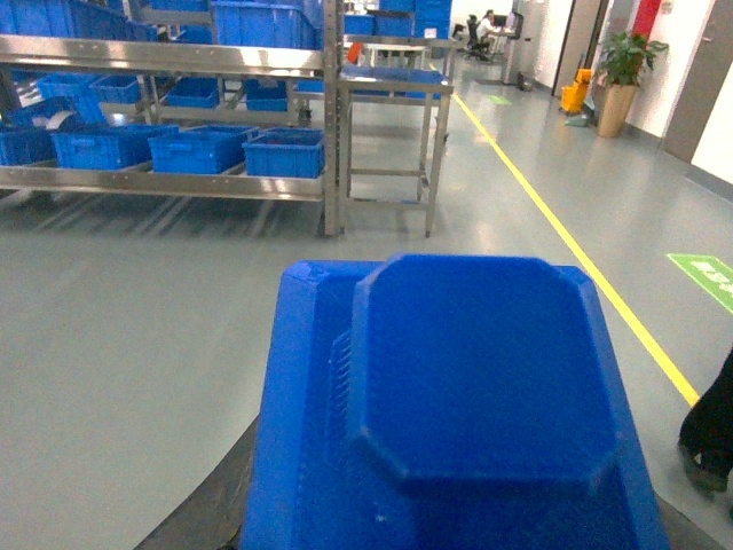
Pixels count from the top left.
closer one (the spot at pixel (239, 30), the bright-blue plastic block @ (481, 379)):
bright-blue plastic block @ (481, 379)
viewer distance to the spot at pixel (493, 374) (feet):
0.2
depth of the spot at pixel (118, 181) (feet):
7.0
